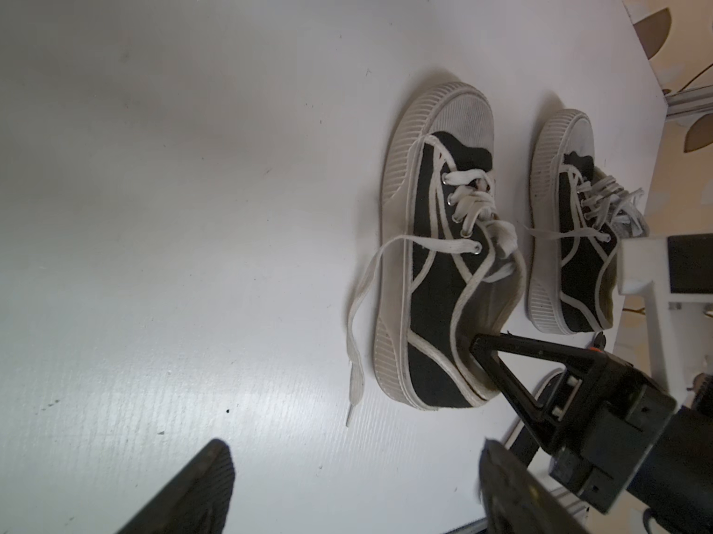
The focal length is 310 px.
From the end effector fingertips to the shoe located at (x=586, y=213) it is 38.0 cm.
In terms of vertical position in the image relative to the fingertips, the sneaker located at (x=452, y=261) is further up.
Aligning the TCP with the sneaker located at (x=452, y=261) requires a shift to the right.
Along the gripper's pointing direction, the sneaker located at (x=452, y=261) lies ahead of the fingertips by 13.3 cm.
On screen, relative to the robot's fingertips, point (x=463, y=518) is lower.
